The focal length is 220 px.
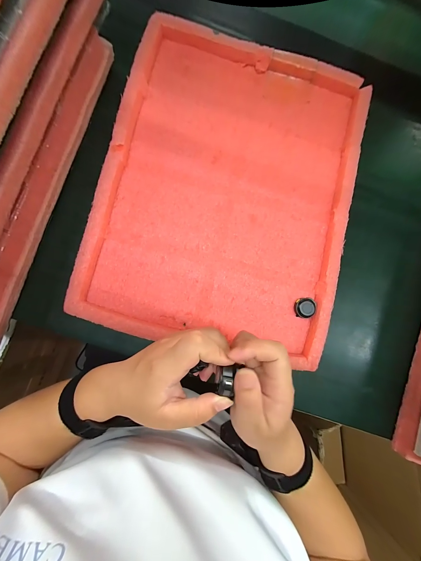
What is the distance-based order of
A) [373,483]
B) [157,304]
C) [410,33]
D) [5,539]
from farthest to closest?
[373,483]
[410,33]
[157,304]
[5,539]

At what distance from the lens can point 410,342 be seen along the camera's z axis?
35.8 centimetres

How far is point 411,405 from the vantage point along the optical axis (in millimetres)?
328

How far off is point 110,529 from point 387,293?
46.5 cm

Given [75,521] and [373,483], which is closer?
[75,521]

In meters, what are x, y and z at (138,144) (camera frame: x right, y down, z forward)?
(-0.108, -0.203, 0.328)

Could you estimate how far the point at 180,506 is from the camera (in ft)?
0.621

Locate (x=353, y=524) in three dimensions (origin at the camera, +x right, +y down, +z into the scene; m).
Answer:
(0.169, 0.288, 0.260)

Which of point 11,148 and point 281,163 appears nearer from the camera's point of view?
point 11,148

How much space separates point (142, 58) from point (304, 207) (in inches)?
12.84

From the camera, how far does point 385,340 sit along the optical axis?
0.369m

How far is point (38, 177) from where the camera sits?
0.285 metres

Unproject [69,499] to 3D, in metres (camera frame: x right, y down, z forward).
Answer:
(-0.114, 0.178, 0.178)

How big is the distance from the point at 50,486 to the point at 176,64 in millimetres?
535

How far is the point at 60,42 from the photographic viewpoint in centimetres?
24.3

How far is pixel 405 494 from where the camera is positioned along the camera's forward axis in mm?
658

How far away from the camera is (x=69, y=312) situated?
11.44 inches

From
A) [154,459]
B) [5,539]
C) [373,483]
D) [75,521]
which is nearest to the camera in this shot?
[5,539]

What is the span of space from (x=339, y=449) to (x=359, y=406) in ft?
2.810

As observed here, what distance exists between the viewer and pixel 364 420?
1.133 ft

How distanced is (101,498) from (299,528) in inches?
8.05

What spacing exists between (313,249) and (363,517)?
3.472 feet
